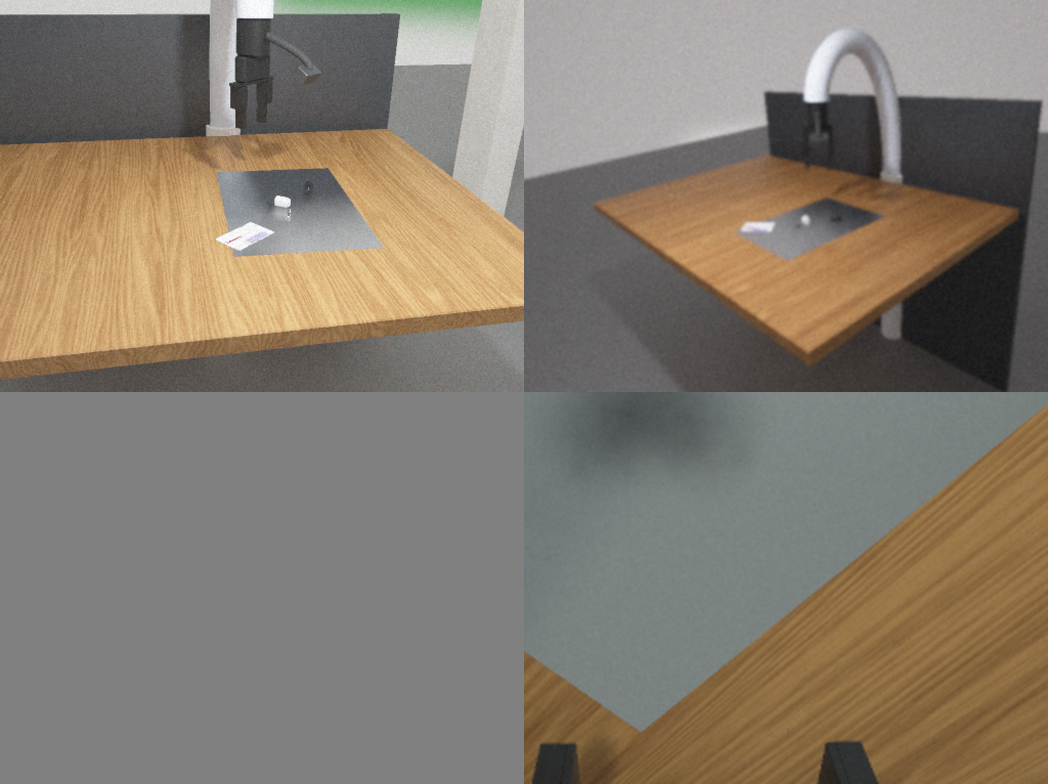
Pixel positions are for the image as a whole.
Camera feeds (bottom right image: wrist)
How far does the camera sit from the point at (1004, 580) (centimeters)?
28.9 cm

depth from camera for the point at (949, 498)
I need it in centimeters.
26.3 cm

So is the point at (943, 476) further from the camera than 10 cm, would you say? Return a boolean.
true

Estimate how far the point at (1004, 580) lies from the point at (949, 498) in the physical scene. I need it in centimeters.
5.2 cm

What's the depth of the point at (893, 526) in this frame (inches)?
10.3 in

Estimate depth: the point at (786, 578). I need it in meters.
0.263 m

